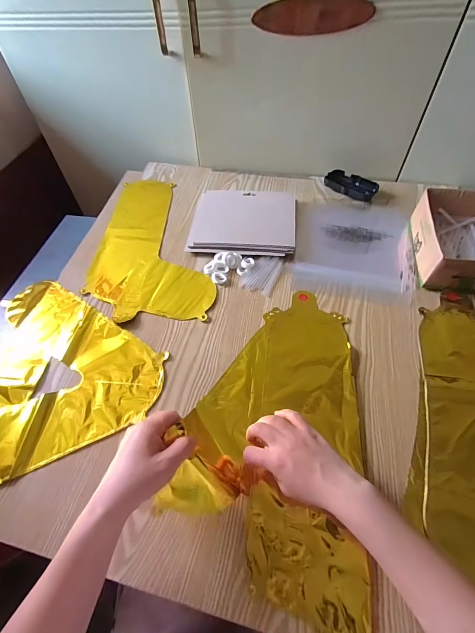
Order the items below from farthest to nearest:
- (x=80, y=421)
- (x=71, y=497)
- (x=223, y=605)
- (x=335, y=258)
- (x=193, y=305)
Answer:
(x=335, y=258)
(x=193, y=305)
(x=80, y=421)
(x=71, y=497)
(x=223, y=605)

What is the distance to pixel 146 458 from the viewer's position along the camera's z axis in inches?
11.43

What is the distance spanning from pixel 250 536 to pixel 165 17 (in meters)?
0.85

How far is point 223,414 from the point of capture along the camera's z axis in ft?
1.42

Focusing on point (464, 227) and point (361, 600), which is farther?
point (464, 227)

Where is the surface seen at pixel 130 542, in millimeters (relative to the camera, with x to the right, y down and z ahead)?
(-124, 260, 348)

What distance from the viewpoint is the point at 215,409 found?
436mm

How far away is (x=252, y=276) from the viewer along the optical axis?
585mm

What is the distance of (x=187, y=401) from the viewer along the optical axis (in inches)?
17.66

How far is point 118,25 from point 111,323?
0.72 m

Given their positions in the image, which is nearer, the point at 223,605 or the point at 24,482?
the point at 223,605

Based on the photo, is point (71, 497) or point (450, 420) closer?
point (71, 497)

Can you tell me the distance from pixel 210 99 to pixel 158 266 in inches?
15.20

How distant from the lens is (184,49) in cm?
63.2

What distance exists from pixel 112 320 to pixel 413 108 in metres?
0.70

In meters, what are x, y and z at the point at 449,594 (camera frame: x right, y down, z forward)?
(0.177, 0.234, 0.270)

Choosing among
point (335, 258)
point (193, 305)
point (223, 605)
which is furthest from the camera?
point (335, 258)

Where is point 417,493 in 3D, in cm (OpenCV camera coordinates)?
(21.0, 20.9, 37.9)

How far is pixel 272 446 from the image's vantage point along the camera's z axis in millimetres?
359

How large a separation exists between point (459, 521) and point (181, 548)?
0.31 meters

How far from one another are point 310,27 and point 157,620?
3.100 ft

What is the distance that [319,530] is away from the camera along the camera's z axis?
0.35 metres

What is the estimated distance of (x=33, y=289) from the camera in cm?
59.8
